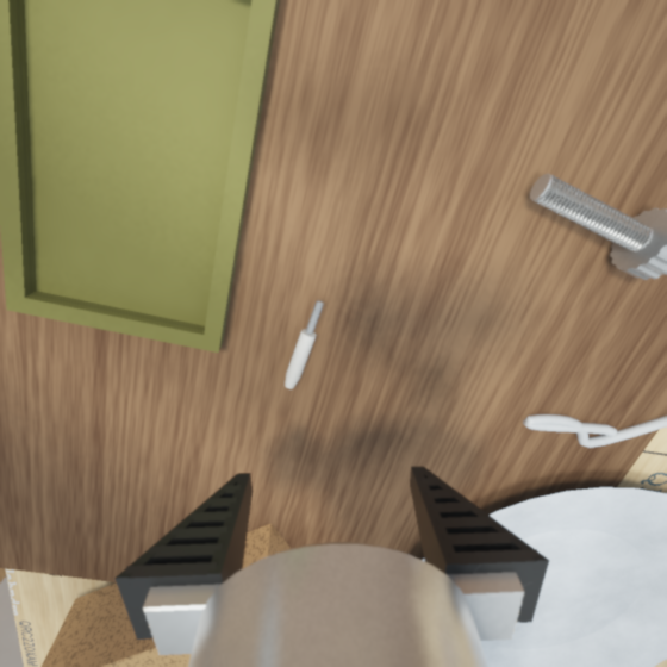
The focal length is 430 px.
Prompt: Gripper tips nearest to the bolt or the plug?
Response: The plug.

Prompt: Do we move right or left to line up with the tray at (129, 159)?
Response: Easy: left.

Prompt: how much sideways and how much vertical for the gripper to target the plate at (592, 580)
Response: 18.9 cm to the right and 18.3 cm down to line up with the plate.

